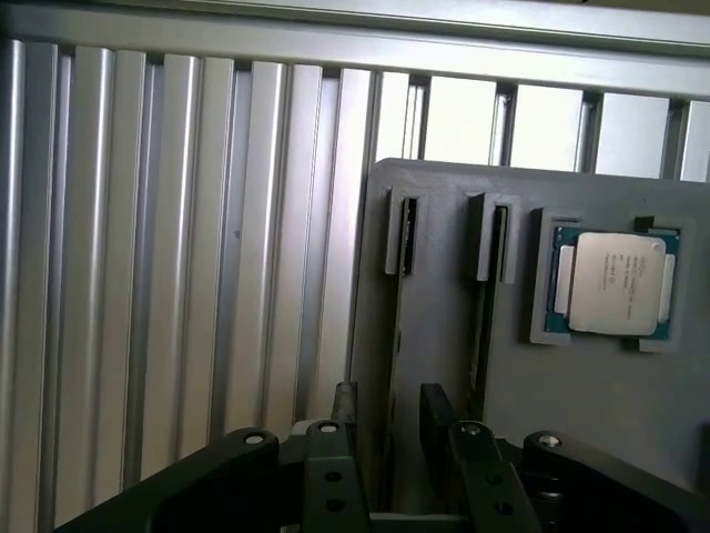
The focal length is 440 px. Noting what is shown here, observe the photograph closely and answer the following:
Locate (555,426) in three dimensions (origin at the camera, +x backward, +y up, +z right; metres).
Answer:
(-0.198, -0.071, 0.092)

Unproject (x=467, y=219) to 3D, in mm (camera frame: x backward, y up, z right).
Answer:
(-193, 23, 50)

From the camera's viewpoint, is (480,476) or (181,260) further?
(181,260)

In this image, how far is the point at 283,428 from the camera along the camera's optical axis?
207 millimetres

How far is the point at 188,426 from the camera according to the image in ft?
0.679

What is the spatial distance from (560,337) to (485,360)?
0.111 feet

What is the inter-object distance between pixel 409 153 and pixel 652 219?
0.107 metres

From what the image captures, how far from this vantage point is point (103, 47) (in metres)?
0.199

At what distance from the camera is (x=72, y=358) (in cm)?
20.6

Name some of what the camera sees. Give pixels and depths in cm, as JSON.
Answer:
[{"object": "seated processor chip", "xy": [610, 283], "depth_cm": 18.0}, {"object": "grey holder block", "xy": [577, 412], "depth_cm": 19.7}, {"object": "ram", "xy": [398, 317], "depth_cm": 19.1}]

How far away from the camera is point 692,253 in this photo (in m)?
0.193

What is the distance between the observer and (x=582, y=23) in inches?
7.66

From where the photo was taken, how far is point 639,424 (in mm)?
198

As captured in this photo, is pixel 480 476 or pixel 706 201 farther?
pixel 706 201

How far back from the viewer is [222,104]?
0.200m

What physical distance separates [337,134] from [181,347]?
0.406ft

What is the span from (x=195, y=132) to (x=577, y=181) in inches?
6.86
